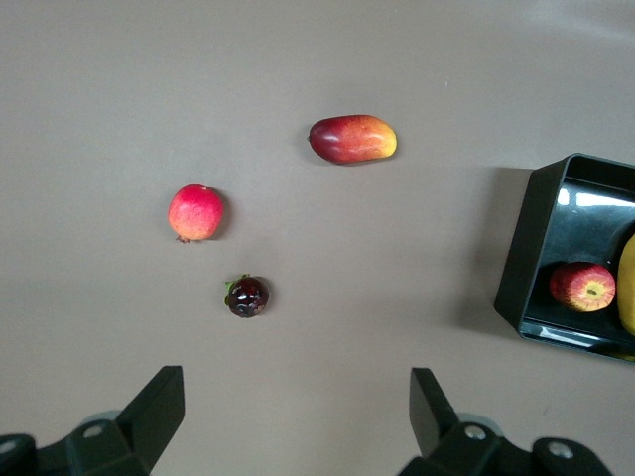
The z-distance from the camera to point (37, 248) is 61.0 centimetres.
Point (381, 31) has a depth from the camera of 55.7 centimetres.
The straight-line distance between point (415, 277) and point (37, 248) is 60.1 centimetres.
